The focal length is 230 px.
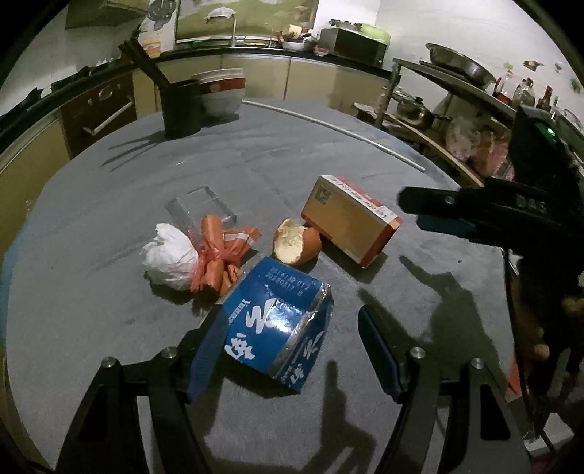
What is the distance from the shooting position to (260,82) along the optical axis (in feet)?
3.661

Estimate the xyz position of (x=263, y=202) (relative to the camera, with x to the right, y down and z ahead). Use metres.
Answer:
(-0.031, -0.053, 0.245)

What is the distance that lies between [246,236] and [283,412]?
13.9 centimetres

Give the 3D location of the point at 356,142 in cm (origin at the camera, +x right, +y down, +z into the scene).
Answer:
(13.6, -22.3, 41.4)

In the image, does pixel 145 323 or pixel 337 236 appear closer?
pixel 145 323

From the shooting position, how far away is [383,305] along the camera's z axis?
184 mm

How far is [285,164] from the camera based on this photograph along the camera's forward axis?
30.5 centimetres

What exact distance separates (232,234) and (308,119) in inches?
16.18

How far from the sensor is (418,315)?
0.181 m

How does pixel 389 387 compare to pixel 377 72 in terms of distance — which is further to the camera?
pixel 377 72

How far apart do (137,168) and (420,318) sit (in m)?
0.409

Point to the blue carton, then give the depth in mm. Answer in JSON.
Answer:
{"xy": [279, 324], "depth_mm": 122}

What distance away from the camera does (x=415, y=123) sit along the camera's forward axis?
760 mm

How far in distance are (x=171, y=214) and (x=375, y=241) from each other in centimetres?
20.4

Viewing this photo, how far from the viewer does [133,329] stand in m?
0.135

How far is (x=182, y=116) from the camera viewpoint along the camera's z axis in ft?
1.022

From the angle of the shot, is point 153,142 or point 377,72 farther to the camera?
point 377,72

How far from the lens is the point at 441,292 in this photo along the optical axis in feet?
0.661
